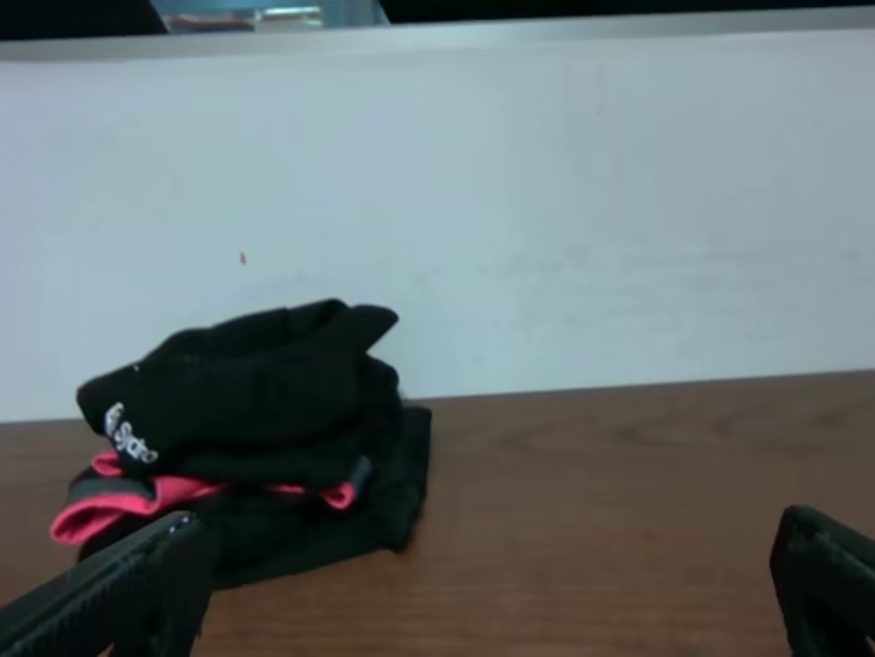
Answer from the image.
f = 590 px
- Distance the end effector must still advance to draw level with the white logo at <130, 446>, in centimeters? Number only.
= 21.3
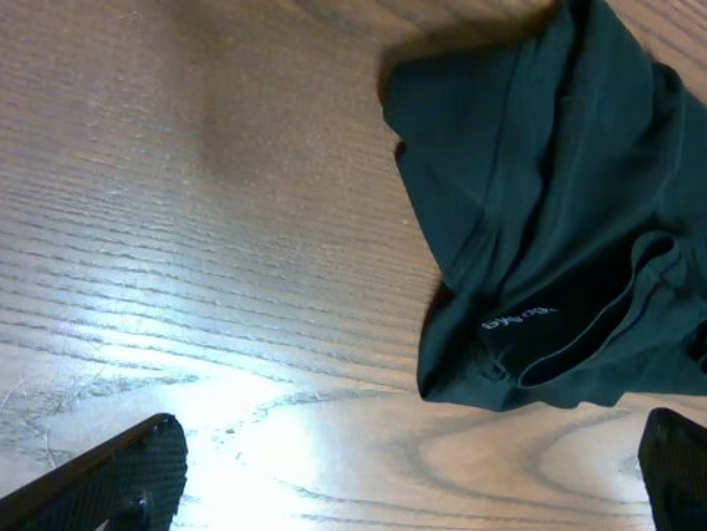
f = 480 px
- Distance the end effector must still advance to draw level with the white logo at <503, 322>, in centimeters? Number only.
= 17.3
